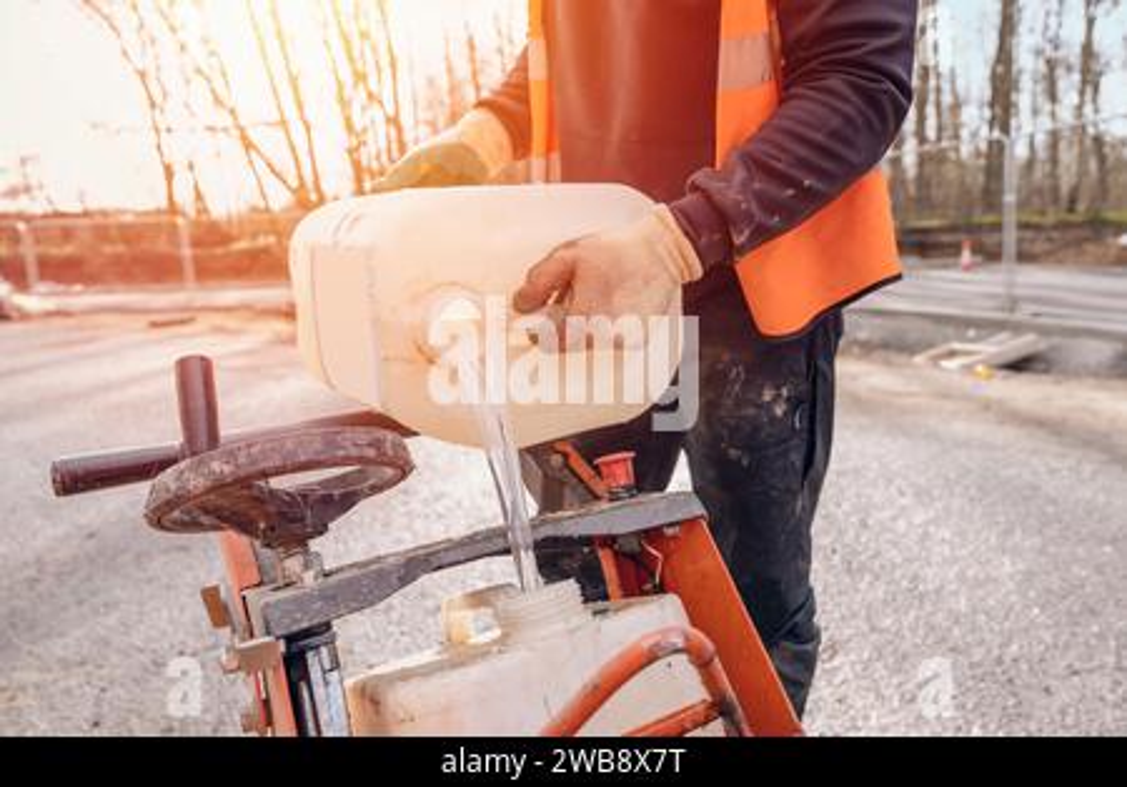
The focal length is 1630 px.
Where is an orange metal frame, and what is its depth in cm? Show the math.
Pixel: (624, 580)
Edge pixels: (234, 610), (760, 640)
Span in the image = √((760 − 234)² + (640 − 610)²) = 527 px
Real span ≈ 52.5 cm
Distance from the camera = focal length × real span / span in the image = 1630 × 52.5 / 527 = 162.4 cm
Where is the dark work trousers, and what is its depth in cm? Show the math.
Pixel: (745, 464)
Edge pixels: (730, 269), (800, 710)
Span in the image = √((800 − 730)² + (710 − 269)²) = 447 px
Real span ≈ 53.7 cm
Distance from the camera = focal length × real span / span in the image = 1630 × 53.7 / 447 = 195.8 cm
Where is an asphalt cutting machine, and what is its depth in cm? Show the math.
Pixel: (319, 595)
Edge pixels: (53, 479), (760, 640)
Span in the image = √((760 − 53)² + (640 − 479)²) = 725 px
Real span ≈ 67.0 cm
Distance from the camera = focal length × real span / span in the image = 1630 × 67.0 / 725 = 150.6 cm
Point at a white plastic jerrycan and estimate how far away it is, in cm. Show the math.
Pixel: (457, 312)
Edge pixels: (291, 271), (677, 357)
Span in the image = √((677 − 291)² + (357 − 271)²) = 395 px
Real span ≈ 41.0 cm
Distance from the camera = focal length × real span / span in the image = 1630 × 41.0 / 395 = 169.2 cm
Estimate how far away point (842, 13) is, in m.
1.697
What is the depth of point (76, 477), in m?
1.603
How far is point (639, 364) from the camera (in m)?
1.776
